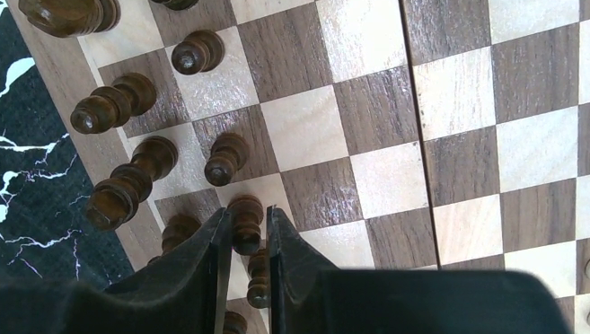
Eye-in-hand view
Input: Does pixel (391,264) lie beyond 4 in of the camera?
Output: Yes.
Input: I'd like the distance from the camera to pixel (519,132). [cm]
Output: Its depth is about 15.8 cm.
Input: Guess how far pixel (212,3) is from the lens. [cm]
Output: Depth: 14.1 cm.
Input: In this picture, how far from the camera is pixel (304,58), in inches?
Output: The camera is 5.8 in from pixel (304,58).
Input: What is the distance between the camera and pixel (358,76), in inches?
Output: That's 5.9 in.
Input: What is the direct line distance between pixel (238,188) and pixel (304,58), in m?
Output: roughly 0.061 m
